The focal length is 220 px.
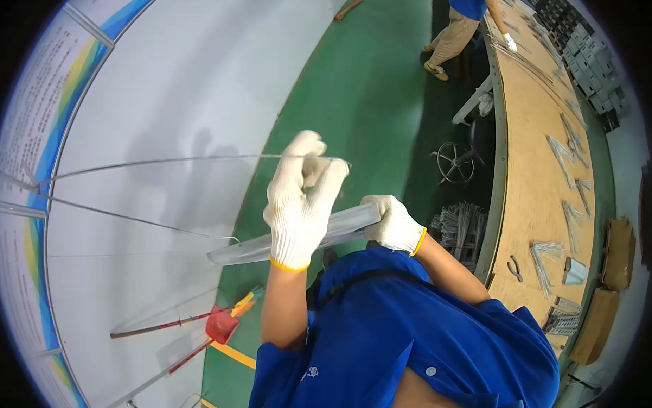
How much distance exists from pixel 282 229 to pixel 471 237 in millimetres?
1225

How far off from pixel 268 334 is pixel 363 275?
0.239 metres

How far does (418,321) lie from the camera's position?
9.47 inches

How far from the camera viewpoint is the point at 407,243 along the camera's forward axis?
33.8 cm

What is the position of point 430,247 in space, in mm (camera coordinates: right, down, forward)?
(180, 73, 339)

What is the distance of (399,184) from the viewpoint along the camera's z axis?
1.320 metres

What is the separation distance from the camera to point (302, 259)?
0.834ft

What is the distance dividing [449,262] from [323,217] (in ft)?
0.809

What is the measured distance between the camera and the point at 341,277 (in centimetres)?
47.7

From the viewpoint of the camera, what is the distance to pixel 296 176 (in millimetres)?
244

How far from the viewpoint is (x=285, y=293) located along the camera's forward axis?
0.268 m

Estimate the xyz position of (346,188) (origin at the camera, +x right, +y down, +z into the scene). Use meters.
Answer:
(0.128, -0.097, 1.346)

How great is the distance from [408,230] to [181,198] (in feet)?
2.941

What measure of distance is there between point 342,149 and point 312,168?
1149mm

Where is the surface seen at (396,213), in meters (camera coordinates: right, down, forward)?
(0.114, 0.015, 0.341)

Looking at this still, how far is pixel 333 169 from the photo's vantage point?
23.8 centimetres

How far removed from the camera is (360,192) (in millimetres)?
1304
